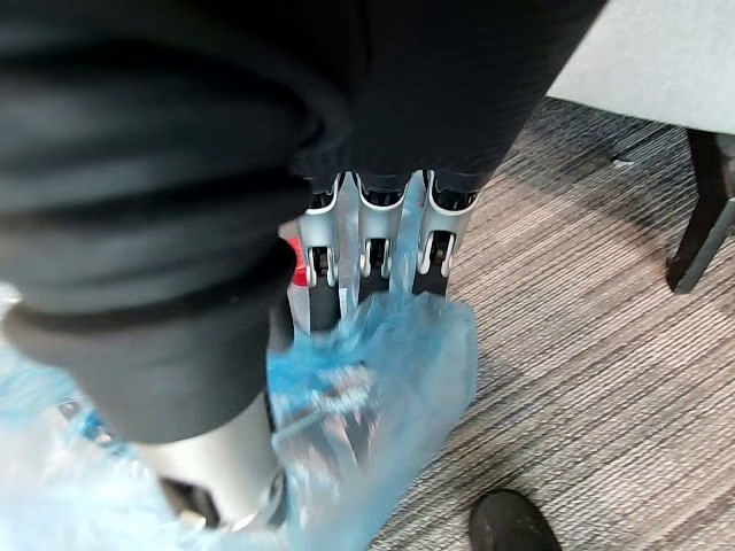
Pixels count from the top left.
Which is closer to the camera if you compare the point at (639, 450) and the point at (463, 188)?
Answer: The point at (463, 188) is nearer.
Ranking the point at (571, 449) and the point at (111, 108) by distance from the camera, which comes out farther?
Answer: The point at (571, 449) is more distant.
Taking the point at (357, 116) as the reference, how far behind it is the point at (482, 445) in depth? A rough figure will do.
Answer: That's about 38 cm.
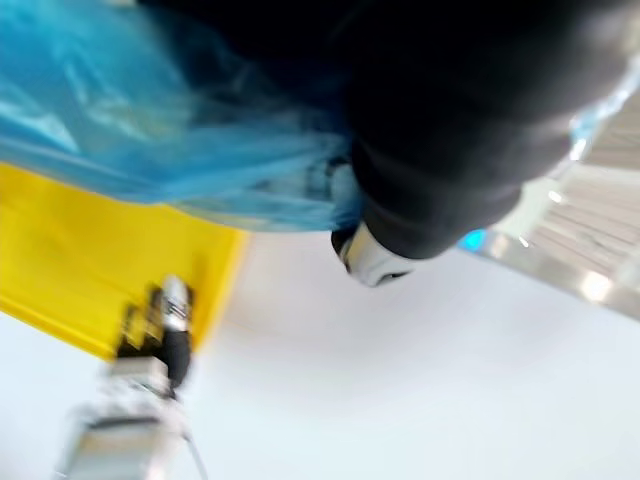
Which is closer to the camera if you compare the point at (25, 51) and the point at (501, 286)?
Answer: The point at (25, 51) is nearer.
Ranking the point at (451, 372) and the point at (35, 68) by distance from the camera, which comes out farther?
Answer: The point at (451, 372) is more distant.
